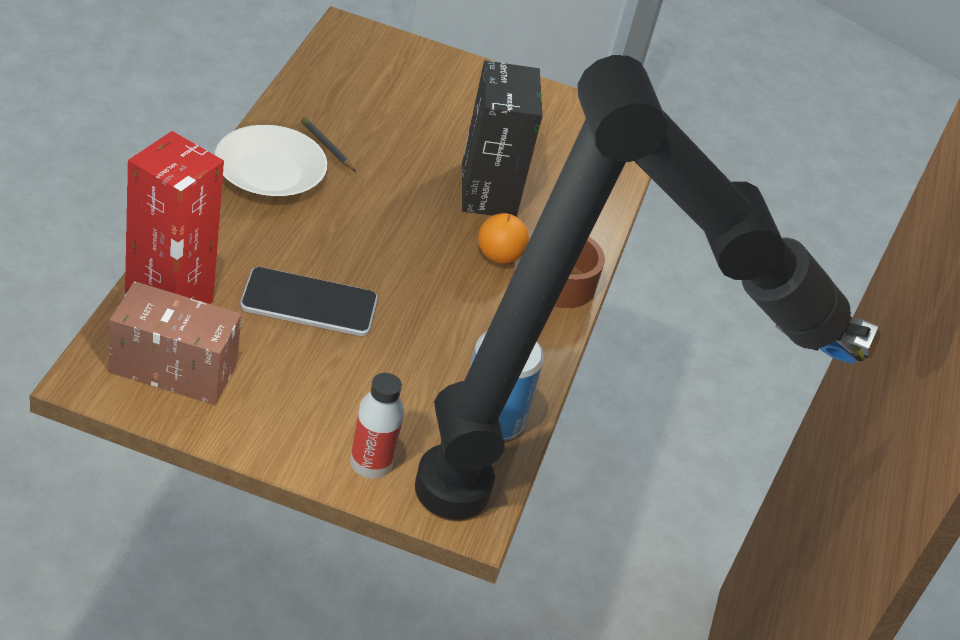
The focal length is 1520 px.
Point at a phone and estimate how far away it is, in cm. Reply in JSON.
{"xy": [309, 301], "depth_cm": 174.7}
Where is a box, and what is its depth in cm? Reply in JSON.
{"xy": [501, 138], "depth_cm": 184.2}
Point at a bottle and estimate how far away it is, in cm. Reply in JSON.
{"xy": [378, 427], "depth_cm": 153.2}
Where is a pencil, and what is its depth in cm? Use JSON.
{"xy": [327, 143], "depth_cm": 196.1}
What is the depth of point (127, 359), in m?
1.61
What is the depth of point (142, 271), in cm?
165.2
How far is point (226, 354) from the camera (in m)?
1.60
